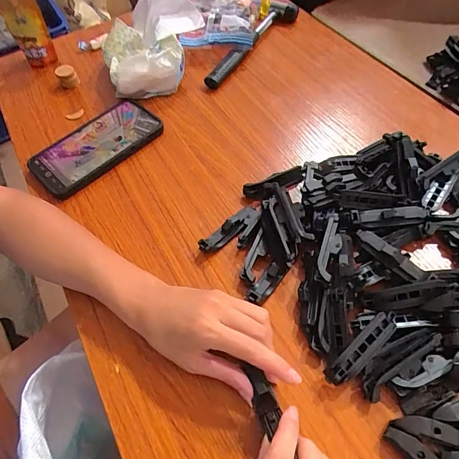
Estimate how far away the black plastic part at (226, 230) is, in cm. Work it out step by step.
Opposite edges: (203, 252), (259, 208)
Actual size across the view ≈ 7.4 cm
Apparent size = √((259 - 203)² + (252 - 208)²) = 71 px
Focal length ≈ 360 px
Depth = focal length · actual size / apparent size = 360 · 7.4 / 71 = 37.5 cm
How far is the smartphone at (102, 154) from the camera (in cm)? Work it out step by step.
Opposite edges: (41, 183), (151, 112)
Actual size across the view ≈ 16.8 cm
Apparent size = √((151 - 41)² + (183 - 112)²) = 131 px
Depth = focal length · actual size / apparent size = 360 · 16.8 / 131 = 46.2 cm
